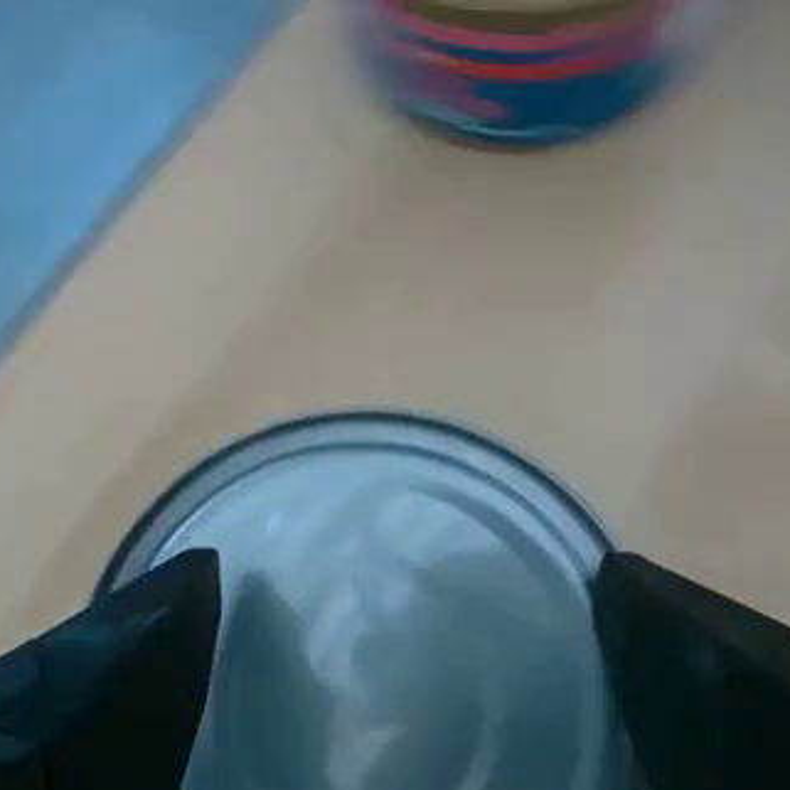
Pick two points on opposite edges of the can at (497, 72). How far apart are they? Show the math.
Actual span ≈ 6.1 cm
Edges: (372, 72), (668, 72)
Span in pixels = 668 − 372 = 296 px
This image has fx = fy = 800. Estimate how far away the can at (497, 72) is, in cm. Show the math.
Distance = focal length × actual span / span in pixels = 800 × 6.1 / 296 = 16.5 cm
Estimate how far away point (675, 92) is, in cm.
16.2
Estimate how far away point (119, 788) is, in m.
0.070
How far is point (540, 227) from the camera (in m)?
0.159
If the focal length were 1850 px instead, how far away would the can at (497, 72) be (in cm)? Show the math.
Distance = focal length × actual span / span in pixels = 1850 × 6.1 / 296 = 38.1 cm
